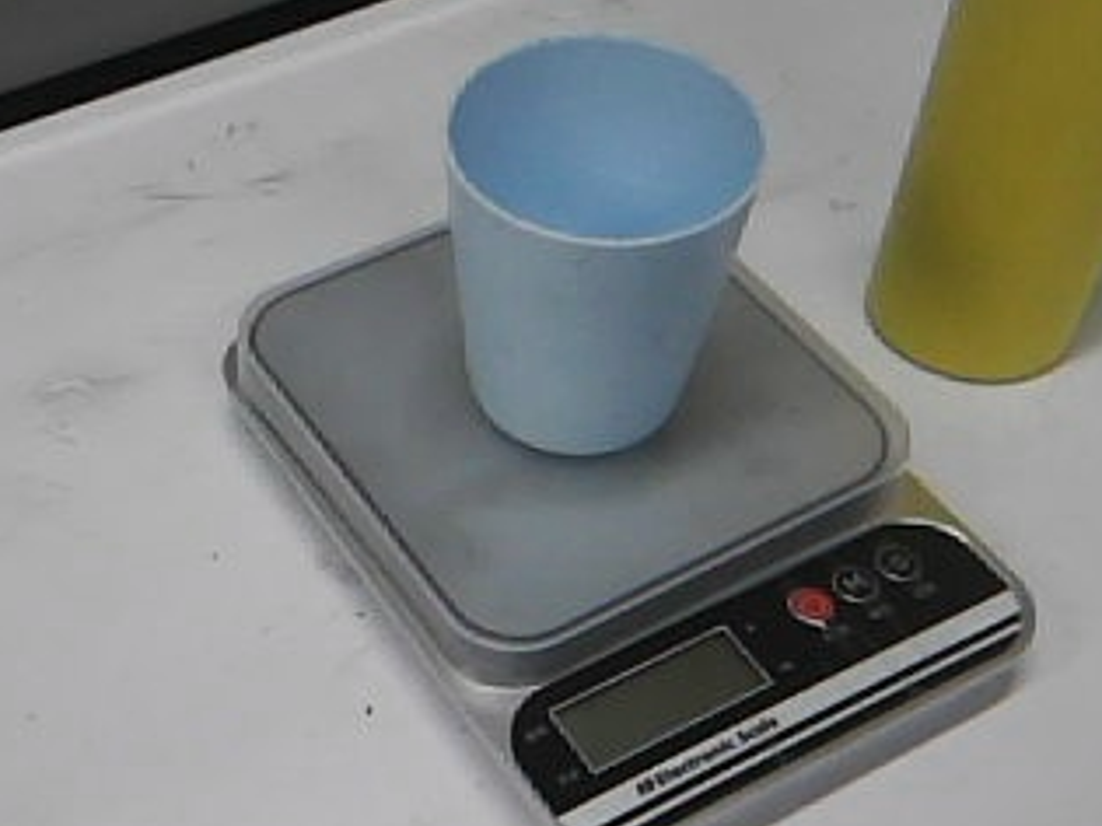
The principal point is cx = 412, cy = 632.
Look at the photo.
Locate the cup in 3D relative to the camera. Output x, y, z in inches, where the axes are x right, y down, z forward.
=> (2.0, -4.8, 17.2)
